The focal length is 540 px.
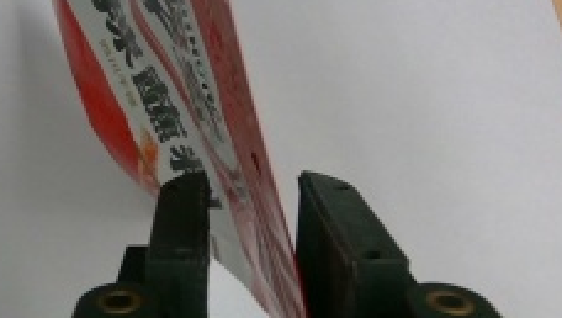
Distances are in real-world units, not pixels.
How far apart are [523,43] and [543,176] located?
0.094 metres

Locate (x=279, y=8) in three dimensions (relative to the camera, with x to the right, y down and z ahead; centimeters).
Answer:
(-0.2, -9.0, 33.0)

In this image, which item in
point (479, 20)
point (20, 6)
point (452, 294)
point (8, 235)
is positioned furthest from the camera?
point (479, 20)

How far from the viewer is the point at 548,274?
1.171 feet

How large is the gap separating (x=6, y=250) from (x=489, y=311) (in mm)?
228

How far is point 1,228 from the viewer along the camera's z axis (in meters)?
0.238

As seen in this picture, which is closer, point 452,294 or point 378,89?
point 452,294

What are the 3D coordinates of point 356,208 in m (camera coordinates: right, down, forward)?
(0.012, 0.008, 0.092)

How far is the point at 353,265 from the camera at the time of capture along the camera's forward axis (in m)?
0.076

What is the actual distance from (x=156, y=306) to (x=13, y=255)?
202 mm

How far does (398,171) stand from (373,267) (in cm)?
26.4

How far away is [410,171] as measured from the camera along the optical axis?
336 millimetres

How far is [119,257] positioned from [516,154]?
0.264 m

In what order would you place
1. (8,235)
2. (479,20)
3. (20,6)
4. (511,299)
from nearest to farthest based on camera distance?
(8,235) < (20,6) < (511,299) < (479,20)

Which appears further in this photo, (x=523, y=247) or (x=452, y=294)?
(x=523, y=247)

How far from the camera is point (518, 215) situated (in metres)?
0.360

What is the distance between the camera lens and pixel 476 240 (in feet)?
1.124

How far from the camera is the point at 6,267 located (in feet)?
0.768

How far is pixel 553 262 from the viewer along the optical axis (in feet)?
1.185

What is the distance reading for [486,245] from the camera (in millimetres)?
345

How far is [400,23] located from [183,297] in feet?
1.046

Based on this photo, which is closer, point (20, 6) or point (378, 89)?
point (20, 6)

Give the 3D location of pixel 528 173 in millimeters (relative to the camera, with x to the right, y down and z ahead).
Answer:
(158, 10, 371)
